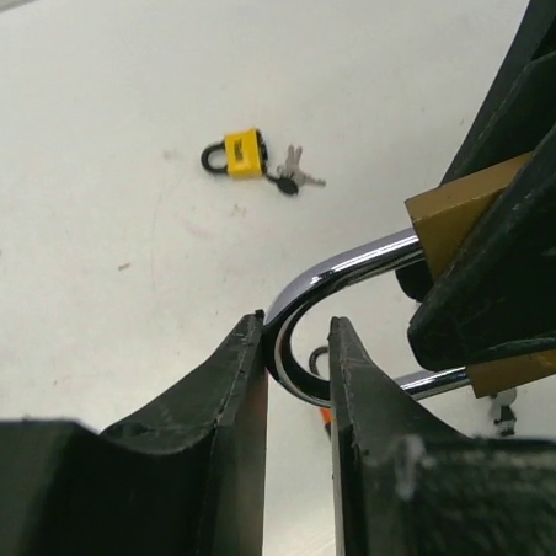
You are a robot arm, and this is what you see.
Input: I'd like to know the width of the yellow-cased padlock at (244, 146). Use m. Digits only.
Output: 0.046
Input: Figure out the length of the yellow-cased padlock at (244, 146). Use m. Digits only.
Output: 0.069
